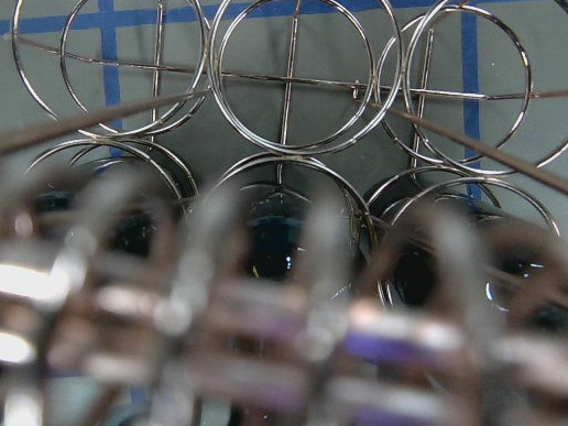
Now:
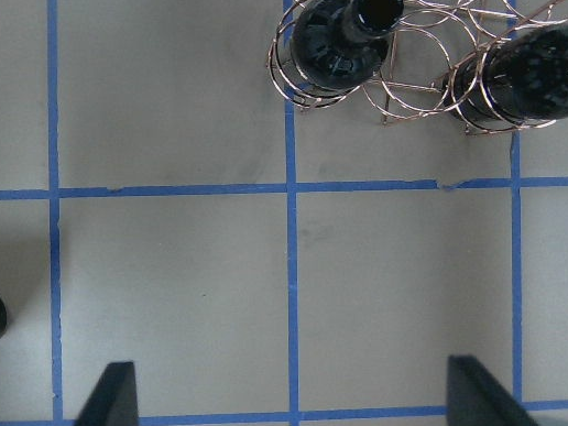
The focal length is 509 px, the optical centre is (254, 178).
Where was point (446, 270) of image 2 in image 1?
out of view
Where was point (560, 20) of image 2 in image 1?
[553, 96]
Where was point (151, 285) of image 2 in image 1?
out of view
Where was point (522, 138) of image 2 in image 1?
hidden
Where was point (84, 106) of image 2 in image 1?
out of view
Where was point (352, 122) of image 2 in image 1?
hidden
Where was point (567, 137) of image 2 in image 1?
hidden
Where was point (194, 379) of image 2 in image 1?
out of view
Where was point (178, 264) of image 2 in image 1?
out of view
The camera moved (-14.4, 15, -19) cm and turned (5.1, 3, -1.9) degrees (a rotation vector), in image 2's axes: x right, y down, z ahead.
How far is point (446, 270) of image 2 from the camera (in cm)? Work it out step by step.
Match in image 1: out of view, so can't triangulate
Depth by eye ≈ 53.3 cm
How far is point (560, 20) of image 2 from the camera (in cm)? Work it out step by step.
Match in image 1: (553, 96)
Lens distortion: small
Without the rotation = (553, 96) rotated by (-5.1, -3, 1.9) degrees = (517, 153)
Parallax in y = 153 - 20 = 133 px
Pixels from centre = 153 - 178 = -25 px
Depth = (focal length * move down - pixels from centre * move ahead) / parallax = (509 * 15 - (-25) * (-19)) / 133 = (7635 - 475) / 133 = 7160 / 133 = 53.8 cm
